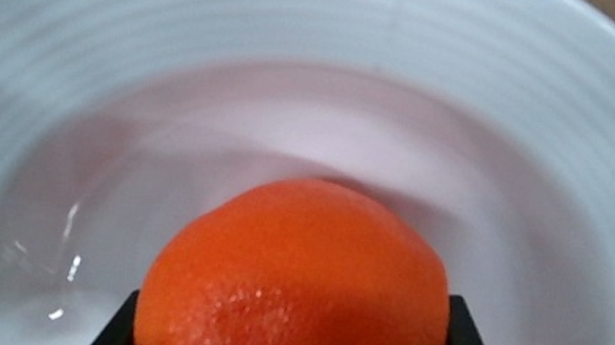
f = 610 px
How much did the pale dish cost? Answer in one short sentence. I can't tell its price from the photo.
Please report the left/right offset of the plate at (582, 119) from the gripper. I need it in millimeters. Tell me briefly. Around 64 mm right.
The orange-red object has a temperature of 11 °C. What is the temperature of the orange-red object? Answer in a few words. 11 °C
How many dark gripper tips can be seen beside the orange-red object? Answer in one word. Two
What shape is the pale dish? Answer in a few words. Round, with a curved rim
